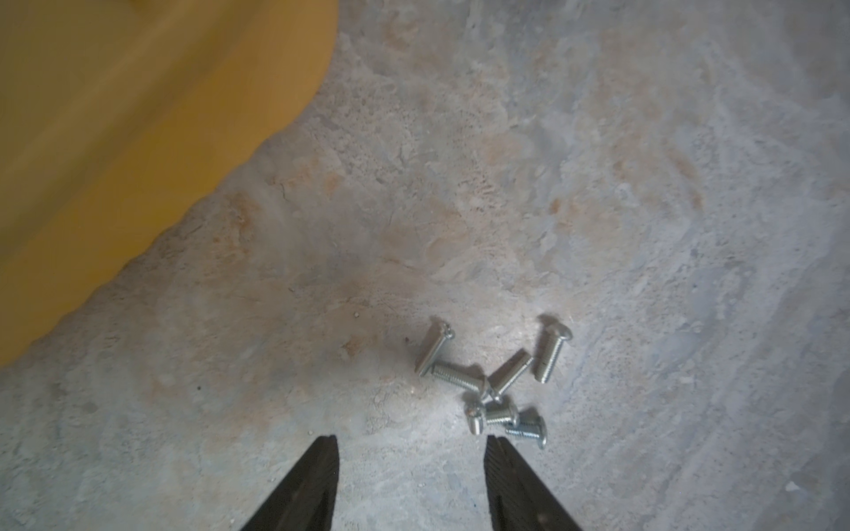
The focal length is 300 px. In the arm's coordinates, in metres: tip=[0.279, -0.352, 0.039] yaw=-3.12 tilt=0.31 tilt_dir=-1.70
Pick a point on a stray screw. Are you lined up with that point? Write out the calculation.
Stray screw: at (450, 375)
Going straight down, the gripper lands at: (411, 402)
Error right in the picture ≈ 0.015 m
Error up in the picture ≈ 0.011 m
Picture right, in the arm's axes = (cos(yaw), sin(yaw)) = (cos(-3.12), sin(-3.12)) = (-1.000, -0.022)
Picture up, in the arm's axes = (-sin(yaw), cos(yaw)) = (0.022, -1.000)
Move = error right × picture right + error up × picture up = 0.015 × (-1.000, -0.022) + 0.011 × (0.022, -1.000) = (-0.015, -0.011) m
New position = tip + move = (0.279, -0.352) + (-0.015, -0.011) = (0.264, -0.363) m
Distance to move = √((-0.015)² + (-0.011)²) = 0.019 m
Lined up (within 0.02 m)? 0.019 < 0.02, so yes
